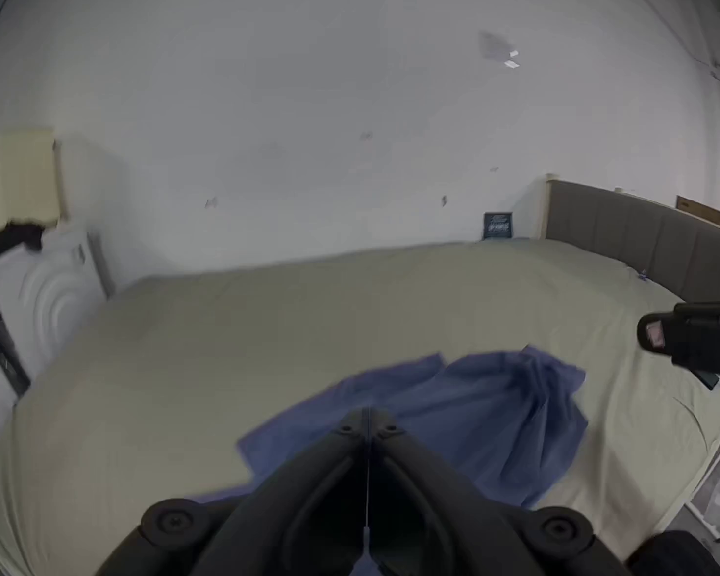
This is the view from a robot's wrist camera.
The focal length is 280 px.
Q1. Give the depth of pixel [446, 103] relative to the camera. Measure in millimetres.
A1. Roughly 992 millimetres

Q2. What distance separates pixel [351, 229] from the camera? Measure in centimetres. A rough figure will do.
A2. Roughly 113 centimetres

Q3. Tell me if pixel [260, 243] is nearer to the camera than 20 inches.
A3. No

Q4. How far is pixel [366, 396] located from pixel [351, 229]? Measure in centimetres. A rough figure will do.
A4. Roughly 84 centimetres

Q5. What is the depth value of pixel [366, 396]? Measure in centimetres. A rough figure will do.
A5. Roughly 39 centimetres

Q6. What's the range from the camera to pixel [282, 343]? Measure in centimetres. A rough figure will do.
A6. Roughly 54 centimetres

